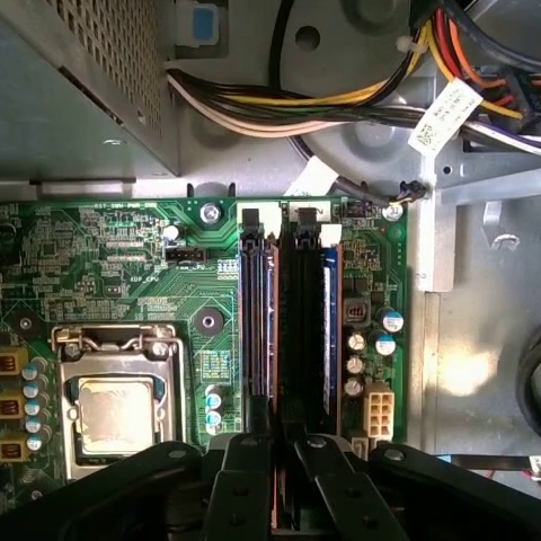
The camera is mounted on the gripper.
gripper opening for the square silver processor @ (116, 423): 0.03m
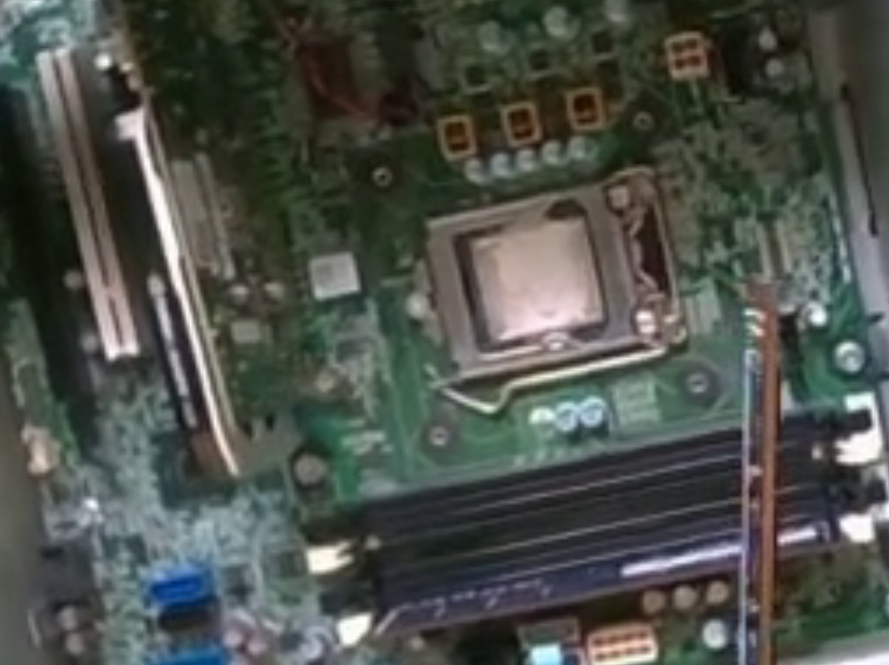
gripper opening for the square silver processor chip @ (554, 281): 0.05m
